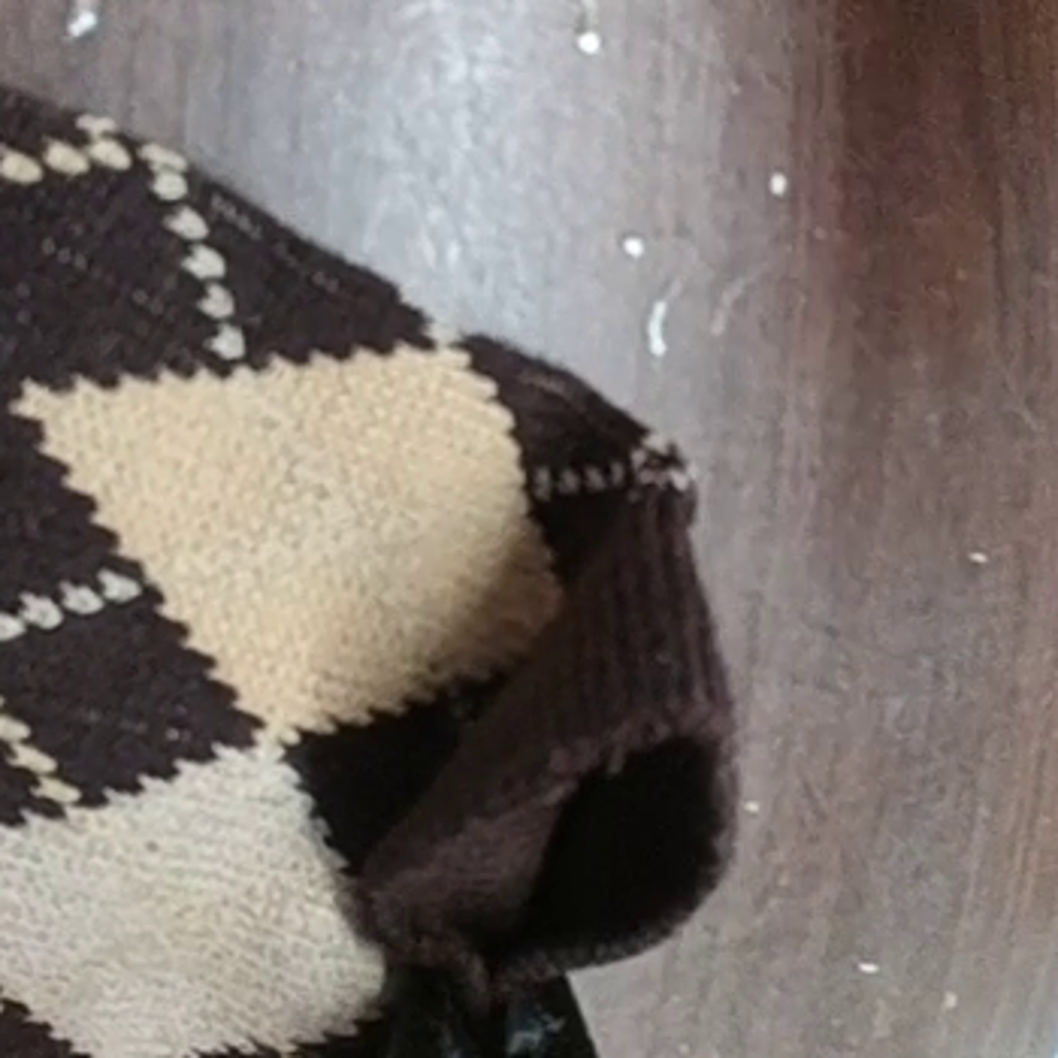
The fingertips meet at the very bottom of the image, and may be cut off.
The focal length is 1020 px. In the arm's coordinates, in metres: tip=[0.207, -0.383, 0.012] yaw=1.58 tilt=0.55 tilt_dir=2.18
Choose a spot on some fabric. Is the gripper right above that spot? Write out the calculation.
Fabric: pixel (61, 633)
Where the gripper would land: (456, 979)
Error right in the image ≈ -0.037 m
Error up in the image ≈ 0.045 m
Image right, in the arm's axes = (cos(yaw), sin(yaw)) = (cos(1.58), sin(1.58)) = (-0.009, 1.000)
Image up, in the arm's axes = (-sin(yaw), cos(yaw)) = (-1.000, -0.009)
Move = error right * image right + error up * image up = -0.037 * (-0.009, 1.000) + 0.045 * (-1.000, -0.009) = (-0.045, -0.037) m
New position = tip + move = (0.207, -0.383) + (-0.045, -0.037) = (0.162, -0.420) m
Length of the move = sqrt((-0.045)^2 + (-0.037)^2) = 0.058 m
Lined up (within 0.02 m)? 0.058 >= 0.02, so no
